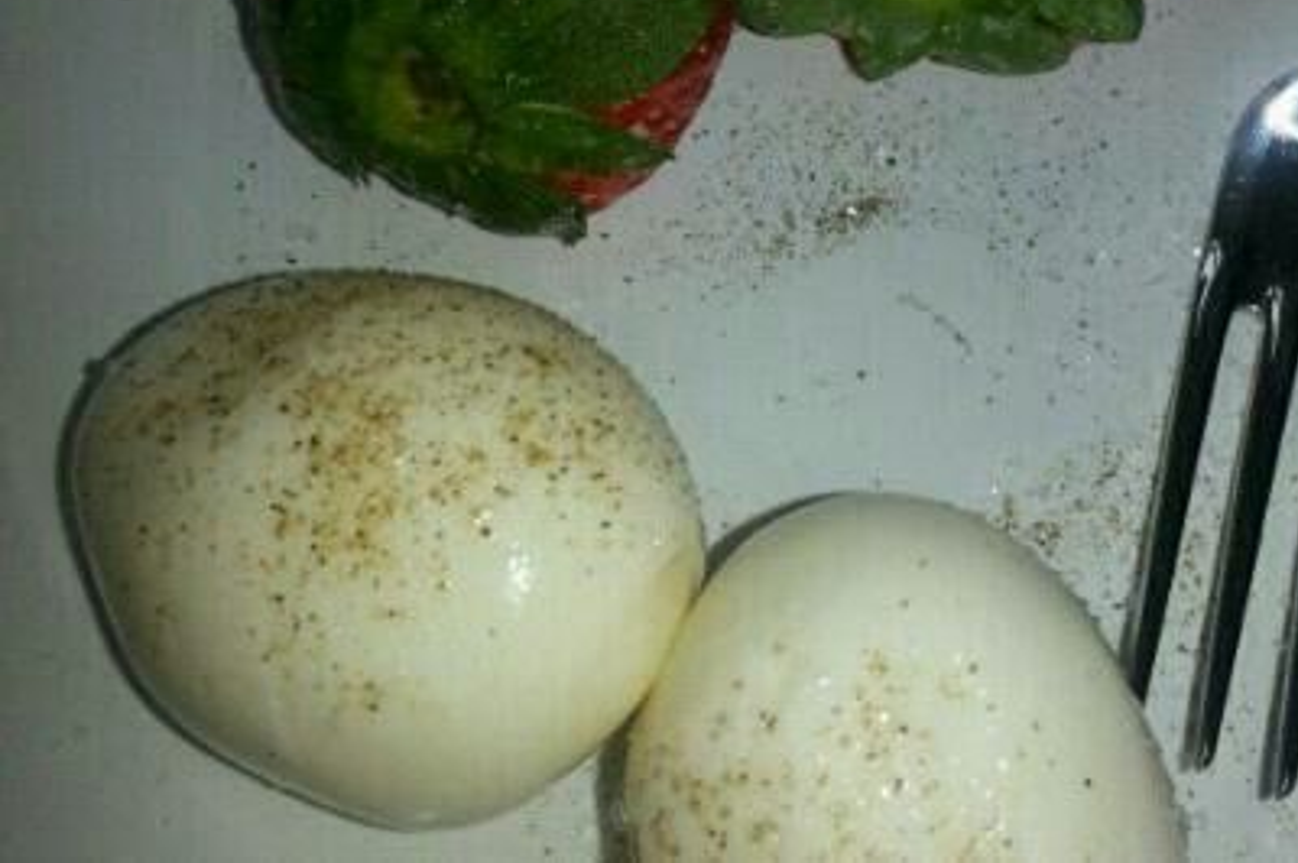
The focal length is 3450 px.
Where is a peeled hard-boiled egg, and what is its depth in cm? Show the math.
Position in the image: (384, 540)
Opposite edges: (79, 429), (670, 637)
Size in the image = √((670 − 79)² + (637 − 429)²) = 627 px
Actual size ≈ 5.0 cm
Depth = focal length × actual size / size in the image = 3450 × 5.0 / 627 = 27.5 cm
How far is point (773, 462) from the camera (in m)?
0.309
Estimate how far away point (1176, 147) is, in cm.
31.6
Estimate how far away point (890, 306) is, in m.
0.313
